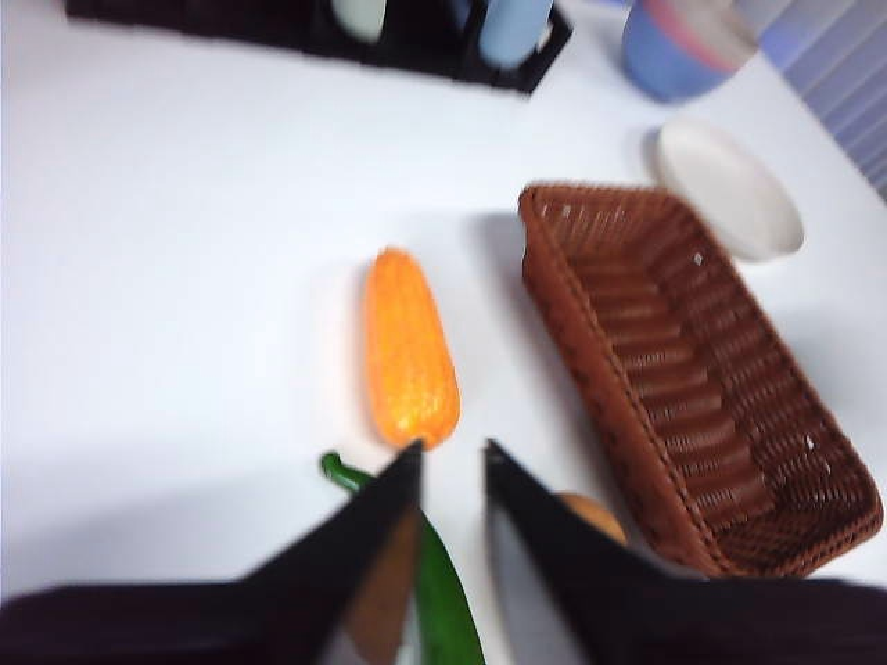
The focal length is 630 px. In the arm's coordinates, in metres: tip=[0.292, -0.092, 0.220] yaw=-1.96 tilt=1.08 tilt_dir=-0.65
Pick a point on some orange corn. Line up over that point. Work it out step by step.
Orange corn: at (405, 348)
Where the gripper would land: (258, 655)
Error right in the picture ~ 0.041 m
Error up in the picture ~ 0.144 m
Picture right, in the arm's axes = (cos(yaw), sin(yaw)) = (cos(-1.96), sin(-1.96)) = (-0.379, -0.925)
Picture up, in the arm's axes = (-sin(yaw), cos(yaw)) = (0.925, -0.379)
Move = error right * picture right + error up * picture up = 0.041 * (-0.379, -0.925) + 0.144 * (0.925, -0.379) = (0.118, -0.093) m
Target = tip + move = (0.292, -0.092) + (0.118, -0.093) = (0.410, -0.185) m
Distance to move = sqrt(0.118**2 + (-0.093)**2) = 0.150 m
Lined up before the move (within 0.02 m)? 0.150 >= 0.02, so no
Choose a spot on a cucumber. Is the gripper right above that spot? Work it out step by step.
Cucumber: at (444, 597)
Where the gripper would land: (258, 655)
Error right in the picture ~ 0.074 m
Error up in the picture ~ 0.024 m
Picture right, in the arm's axes = (cos(yaw), sin(yaw)) = (cos(-1.96), sin(-1.96)) = (-0.379, -0.925)
Picture up, in the arm's axes = (-sin(yaw), cos(yaw)) = (0.925, -0.379)
Move = error right * picture right + error up * picture up = 0.074 * (-0.379, -0.925) + 0.024 * (0.925, -0.379) = (-0.006, -0.078) m
Target = tip + move = (0.292, -0.092) + (-0.006, -0.078) = (0.286, -0.170) m
Distance to move = sqrt((-0.006)**2 + (-0.078)**2) = 0.078 m
Lined up (within 0.02 m)? 0.078 >= 0.02, so no
